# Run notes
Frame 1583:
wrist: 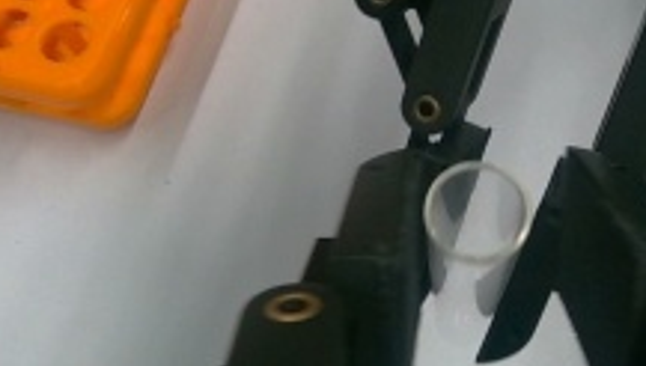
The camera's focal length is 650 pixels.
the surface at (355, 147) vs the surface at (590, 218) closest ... surface at (590, 218)
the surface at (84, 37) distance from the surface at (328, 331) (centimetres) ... 21.9
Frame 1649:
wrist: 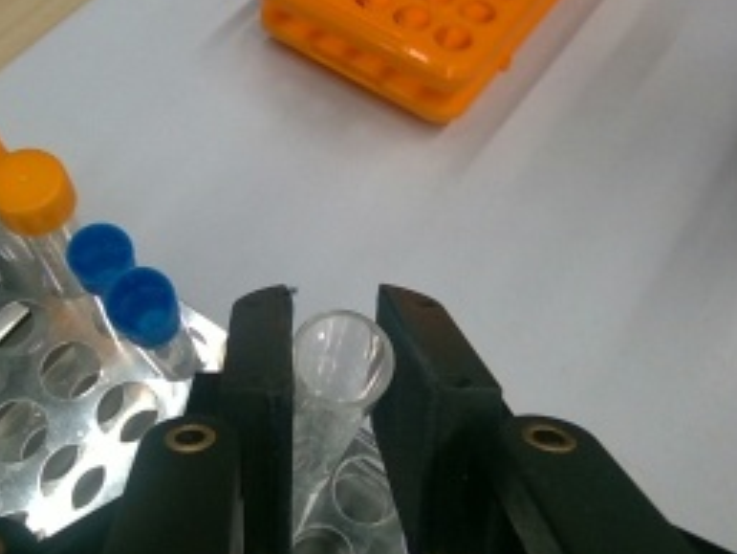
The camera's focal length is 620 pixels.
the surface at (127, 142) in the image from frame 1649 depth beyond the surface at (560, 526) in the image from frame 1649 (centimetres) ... 24.9
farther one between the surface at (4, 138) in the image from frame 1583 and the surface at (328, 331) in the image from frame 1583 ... surface at (4, 138) in the image from frame 1583
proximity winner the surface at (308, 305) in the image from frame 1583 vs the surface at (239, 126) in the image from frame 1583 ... surface at (308, 305) in the image from frame 1583
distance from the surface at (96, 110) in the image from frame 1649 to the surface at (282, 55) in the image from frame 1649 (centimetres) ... 10.7
